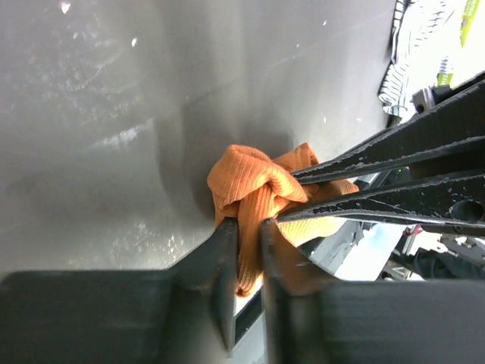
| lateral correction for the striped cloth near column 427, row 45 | right |
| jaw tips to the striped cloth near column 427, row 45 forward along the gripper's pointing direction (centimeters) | 28.1 |
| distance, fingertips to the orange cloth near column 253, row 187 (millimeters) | 36 |
